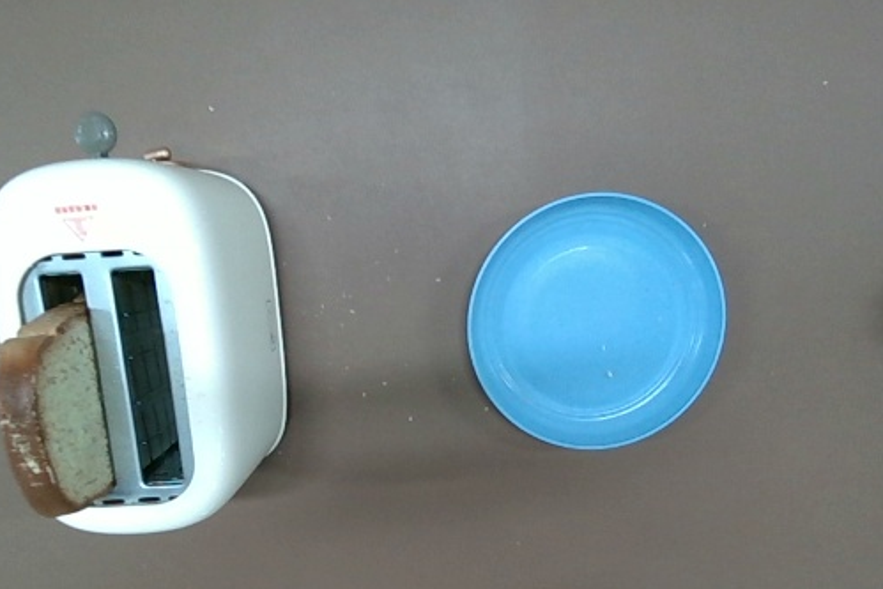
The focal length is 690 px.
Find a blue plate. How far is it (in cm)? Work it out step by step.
Location: (598, 303)
Edge pixels: (468, 321), (724, 321)
Size in pixels = 724 − 468 = 256 px
Actual size ≈ 19.9 cm
Depth = focal length × actual size / size in pixels = 690 × 19.9 / 256 = 53.6 cm
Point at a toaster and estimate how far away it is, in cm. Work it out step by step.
Location: (161, 243)
Edge pixels: (119, 159), (160, 530)
Size in pixels = √((160 − 119)² + (530 − 159)²) = 373 px
Actual size ≈ 21.7 cm
Depth = focal length × actual size / size in pixels = 690 × 21.7 / 373 = 40.1 cm
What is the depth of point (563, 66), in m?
0.51
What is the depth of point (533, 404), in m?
0.55
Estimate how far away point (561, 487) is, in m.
0.58
